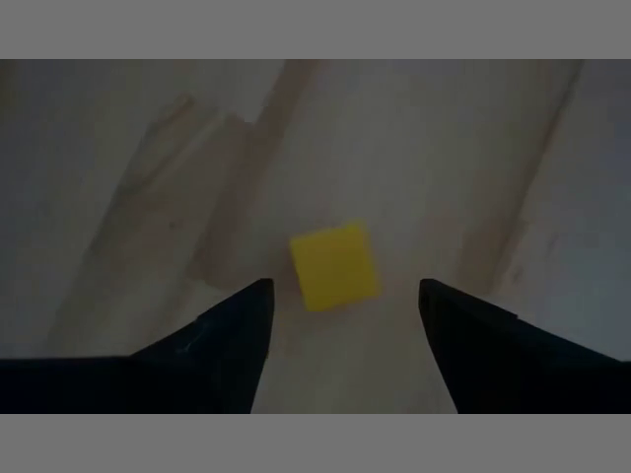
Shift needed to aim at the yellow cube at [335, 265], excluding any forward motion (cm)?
Left by 0.4 cm, up by 0.1 cm.

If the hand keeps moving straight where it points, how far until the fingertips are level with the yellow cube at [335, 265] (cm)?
1.9 cm.

